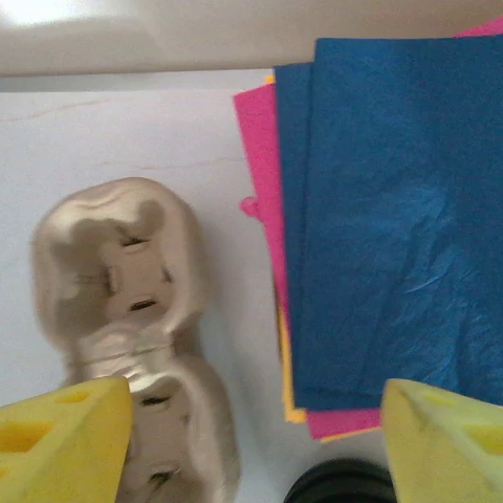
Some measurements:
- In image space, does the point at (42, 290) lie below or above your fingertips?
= above
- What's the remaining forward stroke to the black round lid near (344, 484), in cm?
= 6.4
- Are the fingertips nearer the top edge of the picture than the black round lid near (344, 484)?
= yes
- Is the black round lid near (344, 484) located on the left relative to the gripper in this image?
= no
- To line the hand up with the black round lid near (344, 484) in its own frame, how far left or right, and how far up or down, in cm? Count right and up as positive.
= [4.5, -12.7]
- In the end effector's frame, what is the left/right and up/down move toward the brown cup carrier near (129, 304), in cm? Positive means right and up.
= [-8.8, -8.7]
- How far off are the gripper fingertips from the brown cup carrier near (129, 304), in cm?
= 20.7
